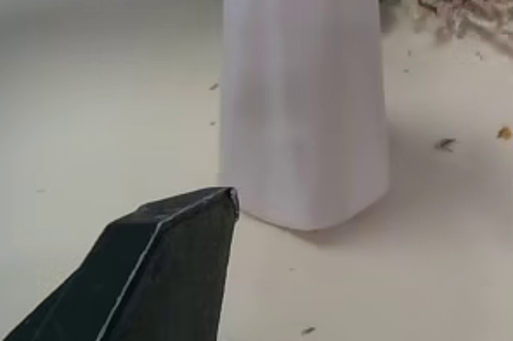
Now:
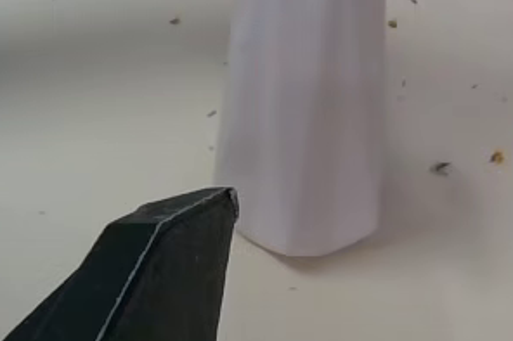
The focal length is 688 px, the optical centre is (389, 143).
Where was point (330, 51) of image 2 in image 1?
[321, 34]
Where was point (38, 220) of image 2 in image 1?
[41, 199]
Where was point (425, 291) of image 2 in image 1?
[426, 272]
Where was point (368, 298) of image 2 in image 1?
[367, 279]
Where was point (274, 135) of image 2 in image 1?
[269, 119]
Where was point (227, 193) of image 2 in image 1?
on the gripper
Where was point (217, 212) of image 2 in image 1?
on the gripper
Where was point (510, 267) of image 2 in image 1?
out of view
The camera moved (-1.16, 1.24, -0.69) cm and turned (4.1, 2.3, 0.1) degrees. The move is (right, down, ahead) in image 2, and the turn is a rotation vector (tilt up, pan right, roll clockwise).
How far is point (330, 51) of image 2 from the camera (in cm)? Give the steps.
In image 1: (321, 34)
Lens distortion: small
Corrected for the turn = (321, 34) rotated by (-4.1, -2.3, -0.1) degrees = (294, 84)
Shift in x = 294 - 330 = -36 px
Pixels from centre = 294 - 389 = -95 px
Depth = (focal length * move right - pixels from centre * move ahead) / shift = (688 * (-1.16) - (-95) * (-0.69)) / (-36) = (-798.08 - 65.55) / (-36) = -863.63 / (-36) = 24.0 cm
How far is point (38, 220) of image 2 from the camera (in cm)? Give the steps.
In image 1: (41, 199)
Lens distortion: small
Corrected for the turn = (41, 199) rotated by (-4.1, -2.3, -0.1) degrees = (3, 251)
Shift in x = 3 - 38 = -35 px
Pixels from centre = 3 - 389 = -386 px
Depth = (focal length * move right - pixels from centre * move ahead) / shift = (688 * (-1.16) - (-386) * (-0.69)) / (-35) = (-798.08 - 266.34) / (-35) = -1064.42 / (-35) = 30.4 cm
